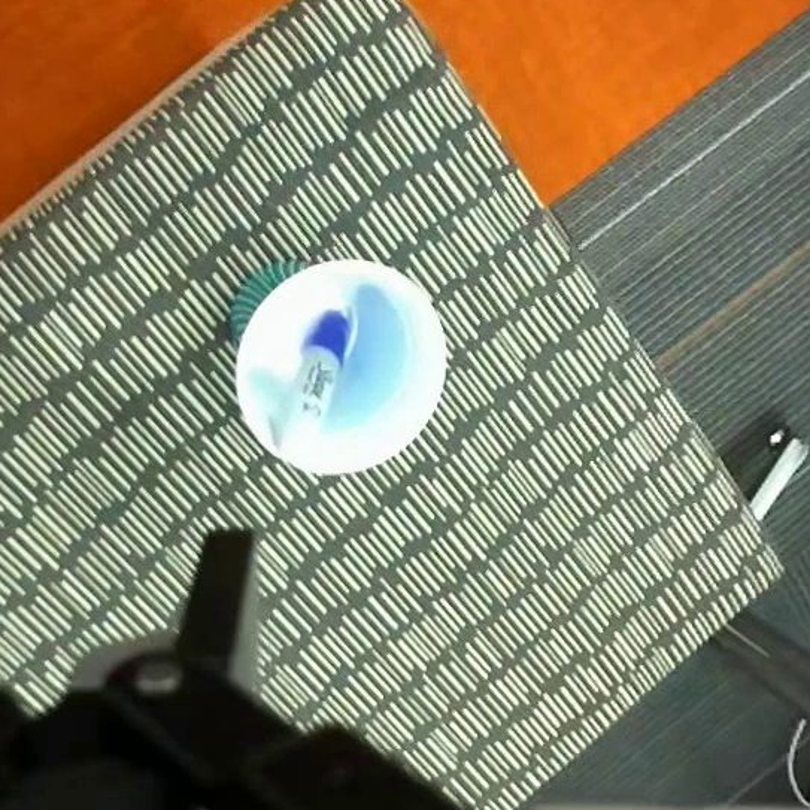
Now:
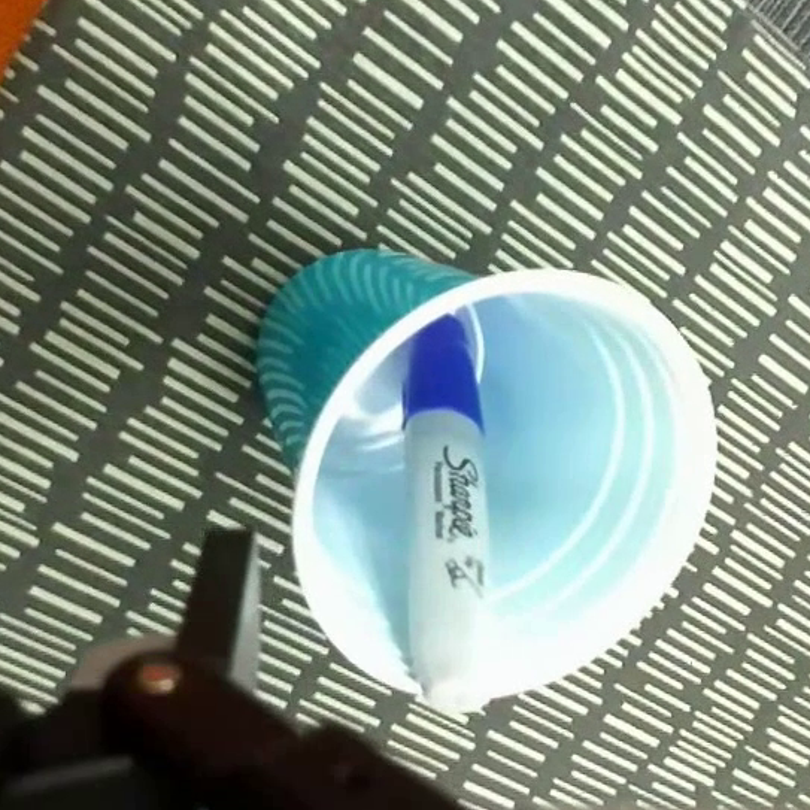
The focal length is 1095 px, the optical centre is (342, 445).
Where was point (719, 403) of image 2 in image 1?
[477, 421]
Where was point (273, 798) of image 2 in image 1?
on the gripper
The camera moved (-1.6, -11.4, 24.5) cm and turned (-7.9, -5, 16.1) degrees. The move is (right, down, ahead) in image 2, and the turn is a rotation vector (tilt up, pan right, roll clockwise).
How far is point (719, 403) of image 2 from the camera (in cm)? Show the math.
Match in image 1: (477, 421)
Lens distortion: small
With the camera's turn undone = (477, 421) rotated by (7.9, 5, -16.1) degrees = (543, 217)
Parallax in y = 217 - 403 = -186 px
Pixels from centre = 217 - 445 = -228 px
Depth = (focal length * move down - pixels from centre * move ahead) / parallax = (1095 * (-11.4) - (-228) * 24.5) / (-186) = (-12483 - (-5586)) / (-186) = -6897 / (-186) = 37.1 cm
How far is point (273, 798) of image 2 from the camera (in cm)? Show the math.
Match in image 1: it moves with the camera, so can't triangulate
Depth: about 8.9 cm
